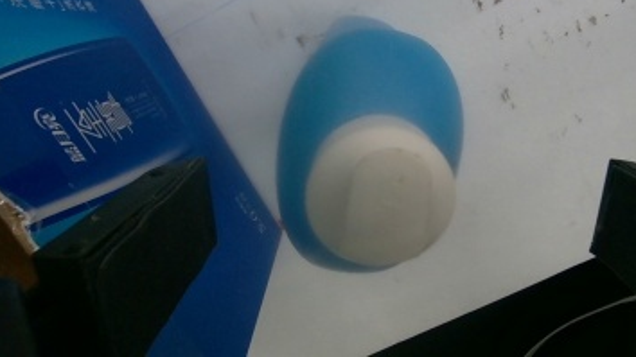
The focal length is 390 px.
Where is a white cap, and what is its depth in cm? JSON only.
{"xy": [379, 191], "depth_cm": 7.4}
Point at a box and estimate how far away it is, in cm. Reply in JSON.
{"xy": [94, 112], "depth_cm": 15.3}
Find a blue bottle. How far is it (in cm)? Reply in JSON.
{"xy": [372, 126], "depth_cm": 8.3}
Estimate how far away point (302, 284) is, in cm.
30.6
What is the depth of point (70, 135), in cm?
13.7
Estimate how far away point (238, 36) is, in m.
0.25
